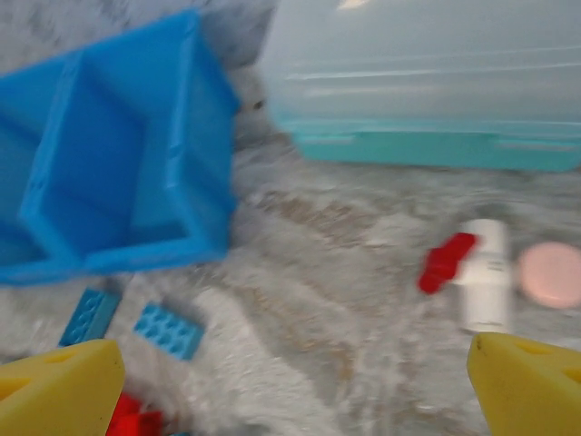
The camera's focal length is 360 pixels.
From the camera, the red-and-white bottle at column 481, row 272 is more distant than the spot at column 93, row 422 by 16.9 cm.
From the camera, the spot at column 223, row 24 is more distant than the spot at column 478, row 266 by 17.3 cm.
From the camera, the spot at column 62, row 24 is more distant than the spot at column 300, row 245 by 10.1 cm.
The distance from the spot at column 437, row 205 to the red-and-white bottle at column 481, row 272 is 8.4 cm.
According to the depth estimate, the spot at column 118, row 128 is 42.2 cm from the camera.
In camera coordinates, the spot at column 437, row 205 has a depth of 31.7 cm.
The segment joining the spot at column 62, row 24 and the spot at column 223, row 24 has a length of 21.0 cm.
